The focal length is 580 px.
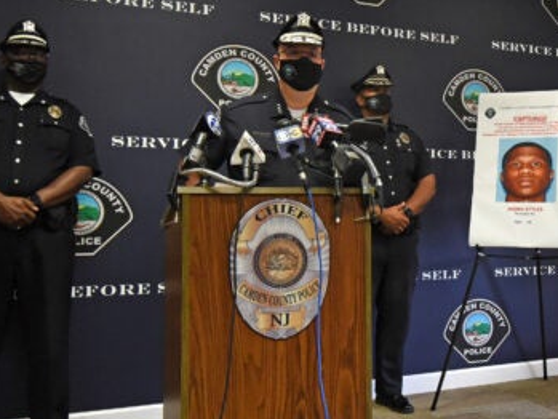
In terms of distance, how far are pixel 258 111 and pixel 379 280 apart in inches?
47.6

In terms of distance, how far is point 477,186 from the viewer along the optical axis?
11.1ft

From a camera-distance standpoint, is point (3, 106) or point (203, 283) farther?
point (3, 106)

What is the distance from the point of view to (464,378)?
3.71 meters

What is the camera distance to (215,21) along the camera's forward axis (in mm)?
3262

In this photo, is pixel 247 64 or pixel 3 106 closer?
pixel 3 106

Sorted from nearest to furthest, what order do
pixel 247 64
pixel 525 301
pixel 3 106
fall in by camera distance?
1. pixel 3 106
2. pixel 247 64
3. pixel 525 301

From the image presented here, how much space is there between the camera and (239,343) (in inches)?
60.6

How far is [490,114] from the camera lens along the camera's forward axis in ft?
11.2

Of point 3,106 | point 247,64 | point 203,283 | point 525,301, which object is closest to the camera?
point 203,283

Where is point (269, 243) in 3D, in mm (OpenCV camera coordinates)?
(-23, 91, 1551)

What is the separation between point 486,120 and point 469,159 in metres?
0.46

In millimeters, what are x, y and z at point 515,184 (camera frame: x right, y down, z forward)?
(1355, -142, 3287)

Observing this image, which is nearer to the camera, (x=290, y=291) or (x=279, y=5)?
(x=290, y=291)

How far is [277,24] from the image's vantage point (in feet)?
11.1

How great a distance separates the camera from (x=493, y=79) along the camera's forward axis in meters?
3.89

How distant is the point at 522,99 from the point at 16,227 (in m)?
2.76

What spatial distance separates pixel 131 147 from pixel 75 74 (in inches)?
18.2

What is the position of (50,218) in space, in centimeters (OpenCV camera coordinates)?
(-103, 4, 267)

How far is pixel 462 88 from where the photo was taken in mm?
3810

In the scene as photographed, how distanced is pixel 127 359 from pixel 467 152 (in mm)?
2465

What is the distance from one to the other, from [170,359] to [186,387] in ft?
0.68

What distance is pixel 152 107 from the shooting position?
10.4 ft
